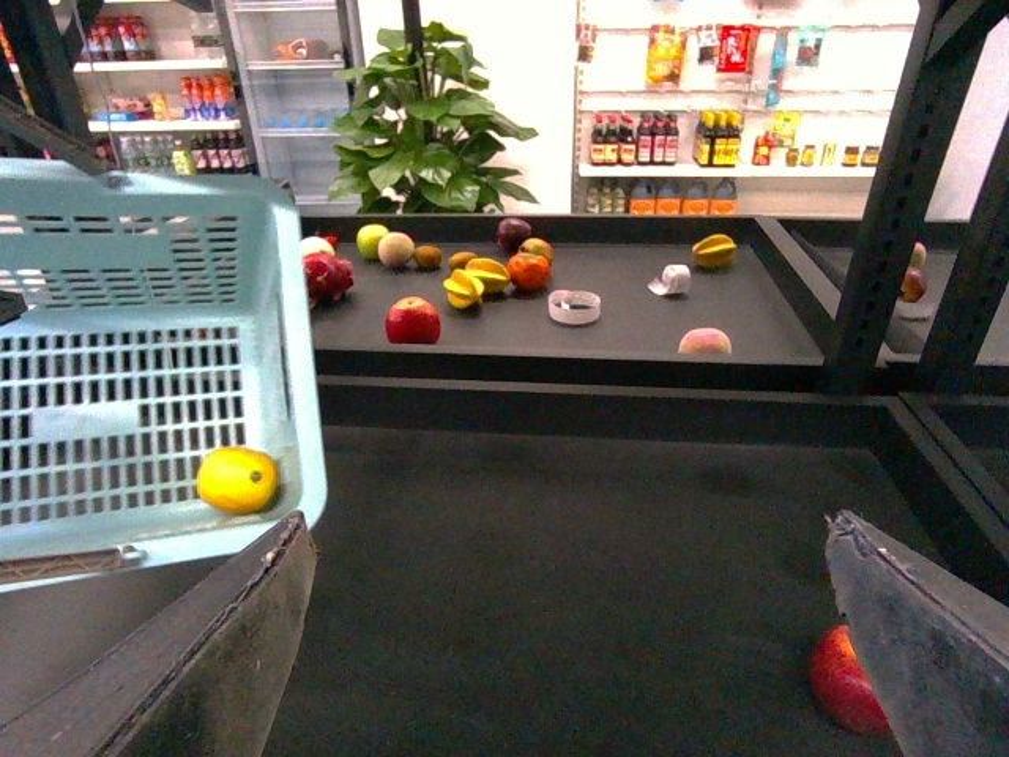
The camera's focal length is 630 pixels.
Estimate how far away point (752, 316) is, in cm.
114.3
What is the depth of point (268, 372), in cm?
59.5
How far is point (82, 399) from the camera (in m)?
0.561
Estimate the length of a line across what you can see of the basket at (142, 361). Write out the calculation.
Real size ≈ 28.1 cm
Edges: (163, 175), (163, 563)
Size in pixels = 563 − 175 = 388 px
